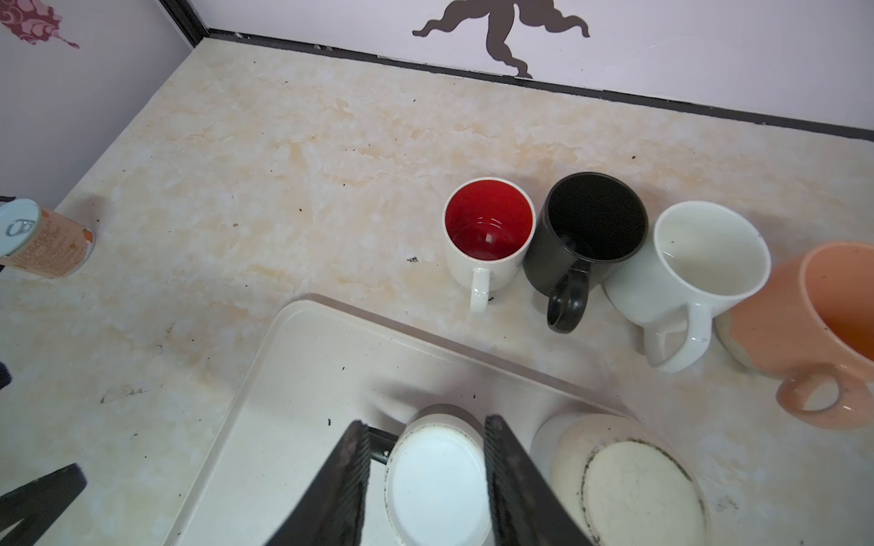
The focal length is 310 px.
Is 'go right' good advice for getting the gripper to the red-lined white mug at (490, 214), judging by the camera view?
Answer:
yes
Which side of the gripper, left or right, faces away from the red-lined white mug at (490, 214) in the camera image?
Answer:
left
